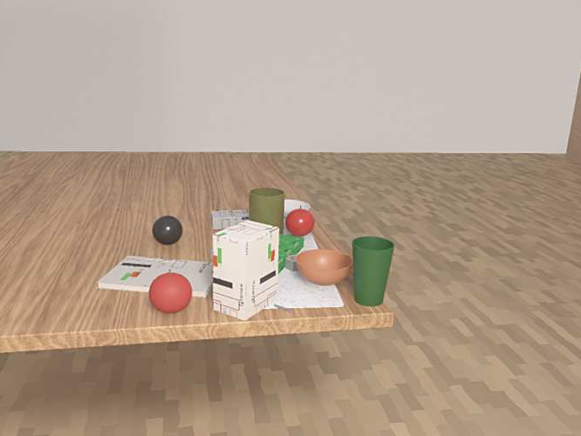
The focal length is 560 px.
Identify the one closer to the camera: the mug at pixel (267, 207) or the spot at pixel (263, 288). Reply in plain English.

That would be the spot at pixel (263, 288).

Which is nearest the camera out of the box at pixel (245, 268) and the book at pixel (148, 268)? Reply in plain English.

The box is in front.

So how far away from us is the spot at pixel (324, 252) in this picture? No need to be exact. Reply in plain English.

I'd estimate 45 inches.

